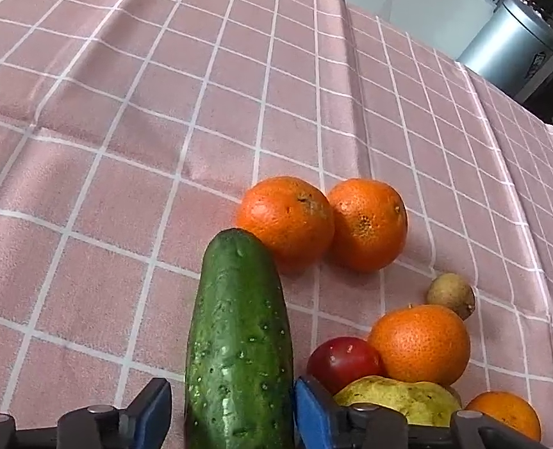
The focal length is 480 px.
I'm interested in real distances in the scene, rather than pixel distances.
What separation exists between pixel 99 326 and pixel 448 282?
175mm

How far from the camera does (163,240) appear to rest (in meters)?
0.204

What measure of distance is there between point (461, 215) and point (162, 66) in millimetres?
224

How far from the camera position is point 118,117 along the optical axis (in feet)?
0.769

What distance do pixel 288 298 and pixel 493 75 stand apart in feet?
5.207

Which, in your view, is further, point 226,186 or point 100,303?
point 226,186

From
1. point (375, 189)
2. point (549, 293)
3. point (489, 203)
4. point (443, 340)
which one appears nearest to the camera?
point (443, 340)

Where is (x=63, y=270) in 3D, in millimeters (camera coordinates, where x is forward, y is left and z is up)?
(175, 84, -17)

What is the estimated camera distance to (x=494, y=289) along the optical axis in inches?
11.55

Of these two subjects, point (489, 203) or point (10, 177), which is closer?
point (10, 177)

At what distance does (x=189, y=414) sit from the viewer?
0.136 metres

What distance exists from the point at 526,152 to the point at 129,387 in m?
0.469

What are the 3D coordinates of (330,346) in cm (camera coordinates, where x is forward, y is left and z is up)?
(18.7, -2.2, -4.9)

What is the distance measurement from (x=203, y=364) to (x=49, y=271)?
0.078 m

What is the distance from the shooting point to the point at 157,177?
223 millimetres

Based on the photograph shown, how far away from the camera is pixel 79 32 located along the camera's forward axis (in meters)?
0.266

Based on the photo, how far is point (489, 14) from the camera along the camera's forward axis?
5.056ft

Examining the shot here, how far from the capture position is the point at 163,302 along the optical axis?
0.187 meters

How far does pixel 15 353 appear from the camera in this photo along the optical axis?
0.148m

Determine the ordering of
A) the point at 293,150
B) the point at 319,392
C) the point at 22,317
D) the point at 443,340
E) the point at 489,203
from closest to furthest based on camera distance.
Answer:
the point at 319,392 → the point at 22,317 → the point at 443,340 → the point at 293,150 → the point at 489,203

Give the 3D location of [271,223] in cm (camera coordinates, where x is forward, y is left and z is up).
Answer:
(19.9, 0.2, 0.0)

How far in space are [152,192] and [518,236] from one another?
28.8cm
